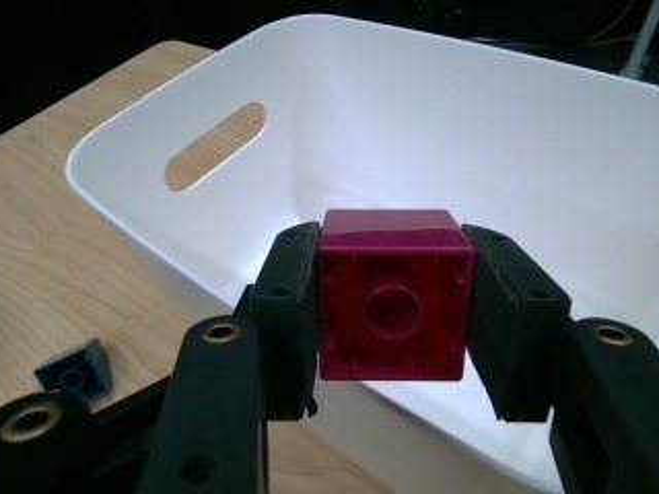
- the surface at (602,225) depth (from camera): 24 centimeters.
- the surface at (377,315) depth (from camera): 10 centimeters.
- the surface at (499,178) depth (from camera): 26 centimeters.
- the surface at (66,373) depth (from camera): 28 centimeters.
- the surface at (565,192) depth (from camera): 24 centimeters.
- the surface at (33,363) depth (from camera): 32 centimeters.
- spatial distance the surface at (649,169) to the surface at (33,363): 39 centimeters.
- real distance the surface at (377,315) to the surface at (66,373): 26 centimeters.
